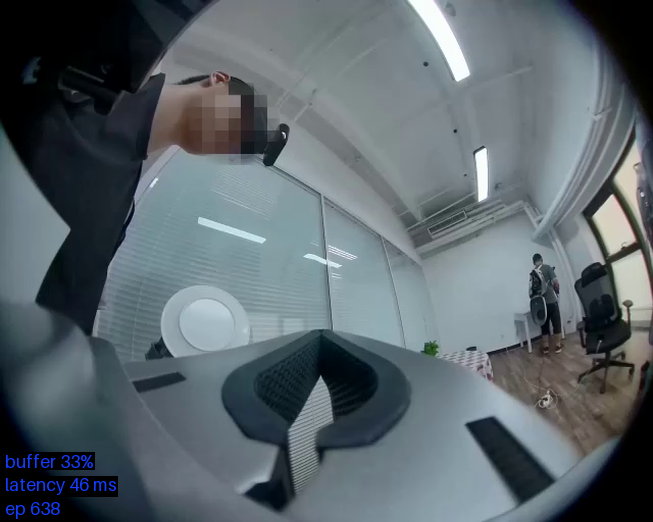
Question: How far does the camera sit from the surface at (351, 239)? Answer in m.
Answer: It's 1.49 meters away.

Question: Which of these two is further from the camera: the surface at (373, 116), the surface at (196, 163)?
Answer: The surface at (373, 116) is deeper.

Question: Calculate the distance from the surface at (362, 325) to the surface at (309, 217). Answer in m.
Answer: Roughly 0.92 meters in a straight line.

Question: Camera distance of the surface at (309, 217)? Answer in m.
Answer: Around 1.15 meters.

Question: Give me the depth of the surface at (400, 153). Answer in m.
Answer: The surface at (400, 153) sits about 2.01 meters away.

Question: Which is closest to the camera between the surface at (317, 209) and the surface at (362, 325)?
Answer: The nearer one is the surface at (362, 325).

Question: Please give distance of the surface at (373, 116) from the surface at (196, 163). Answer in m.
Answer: Around 2.09 meters.

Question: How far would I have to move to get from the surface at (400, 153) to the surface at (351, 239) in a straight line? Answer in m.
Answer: Straight line: 1.80 meters.

